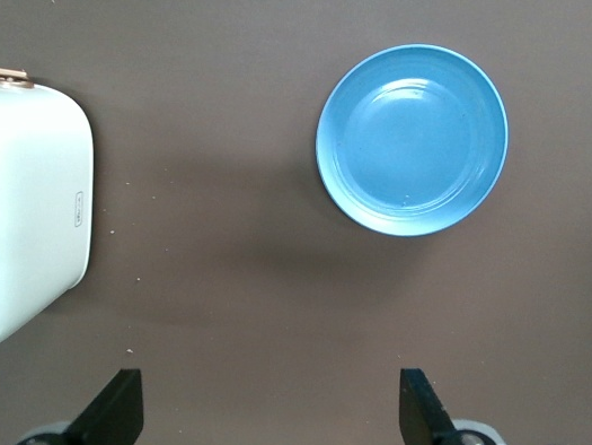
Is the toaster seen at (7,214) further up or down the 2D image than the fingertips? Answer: Up.
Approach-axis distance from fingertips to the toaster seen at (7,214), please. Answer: Approx. 18.6 centimeters.
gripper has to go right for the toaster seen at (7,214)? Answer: No.
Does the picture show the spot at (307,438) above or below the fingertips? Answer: Below.
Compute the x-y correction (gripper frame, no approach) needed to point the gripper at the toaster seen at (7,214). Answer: Left 22.4 centimeters, up 4.5 centimeters.
